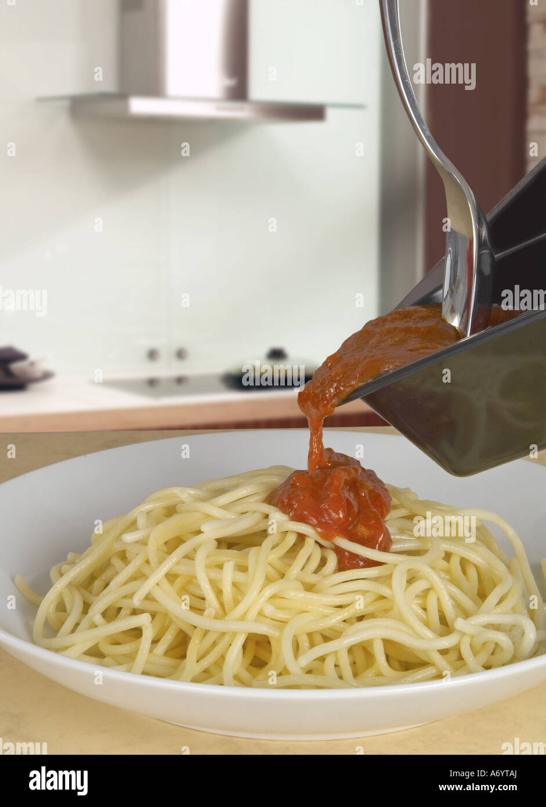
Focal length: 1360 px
[request] What's the range from the camera to the dark object on counter located at (269, 373), in cm? Round it. Spell it out.
[reply] four hundred twenty-one centimetres
[request] How far into the scene is the surface at (75, 230), counting from the camera, in cm? Round it. Spell it out.
[reply] four hundred one centimetres
[request] I'd like the distance from the camera to the surface at (278, 374). In cm, please. Round it. Spell it out.
[reply] four hundred twenty-two centimetres
[request] Which is closer: the surface at (116, 400), the surface at (481, 451)?
[reply] the surface at (481, 451)
